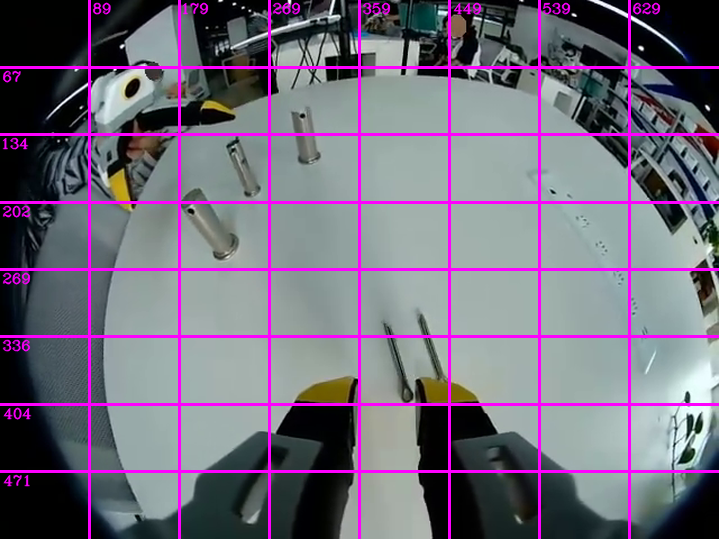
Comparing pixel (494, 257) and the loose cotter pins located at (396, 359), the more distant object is pixel (494, 257).
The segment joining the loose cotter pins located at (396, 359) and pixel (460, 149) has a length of 25.5 centimetres.
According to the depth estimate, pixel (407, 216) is 19.5 centimetres from the camera.
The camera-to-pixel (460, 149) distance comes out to 25.4 centimetres.
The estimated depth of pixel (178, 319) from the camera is 14.7 centimetres.
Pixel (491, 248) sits 18.1 centimetres from the camera.
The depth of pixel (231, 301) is 15.7 centimetres.
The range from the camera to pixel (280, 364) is 13.7 centimetres.
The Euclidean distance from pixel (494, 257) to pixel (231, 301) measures 21.0 centimetres.
